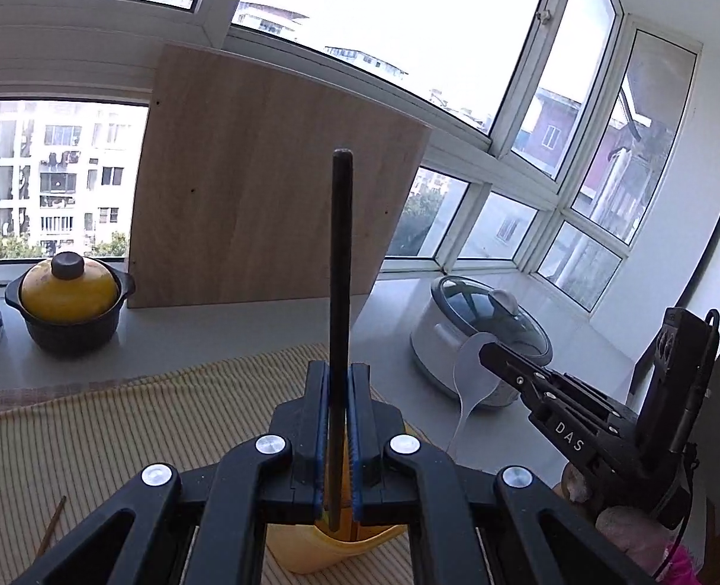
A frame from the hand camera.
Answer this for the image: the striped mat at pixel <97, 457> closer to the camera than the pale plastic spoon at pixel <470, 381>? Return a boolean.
False
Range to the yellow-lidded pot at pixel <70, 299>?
352 millimeters
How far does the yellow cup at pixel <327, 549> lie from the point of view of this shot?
215 millimeters
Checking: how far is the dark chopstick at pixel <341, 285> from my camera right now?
105 millimeters
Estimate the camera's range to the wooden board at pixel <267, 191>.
564 millimeters
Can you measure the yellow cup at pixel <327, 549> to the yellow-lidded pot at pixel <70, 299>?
406 millimeters
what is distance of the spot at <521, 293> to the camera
1391 millimeters
